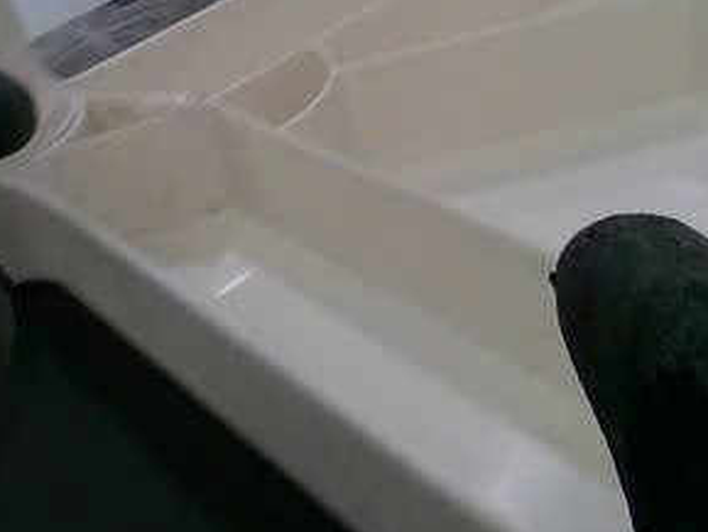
If you measured from the camera, would the point at [696, 285] or the point at [429, 106] be closer? Tell me briefly.
Answer: It looks like the point at [696, 285] is nearer.
Work out how far the point at [366, 77] is from the camera's viewpoint. Tell me briefly.
Answer: The depth is 0.272 m.
So how far away from us is the point at [530, 40] in this picture? Tell me briefly.
Answer: Maybe 0.275 m.
Say how far the point at [158, 368] is from the point at [116, 136]. Tell me briefly.
Answer: It's about 0.066 m.
